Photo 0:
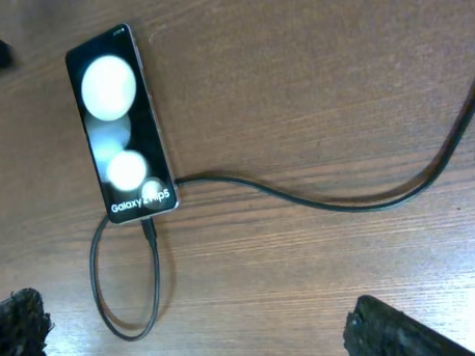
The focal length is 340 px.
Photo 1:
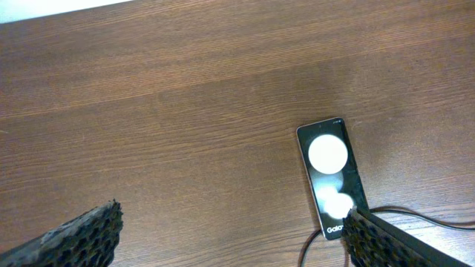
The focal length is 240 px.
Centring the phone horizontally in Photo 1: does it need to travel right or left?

left

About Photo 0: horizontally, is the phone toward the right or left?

left

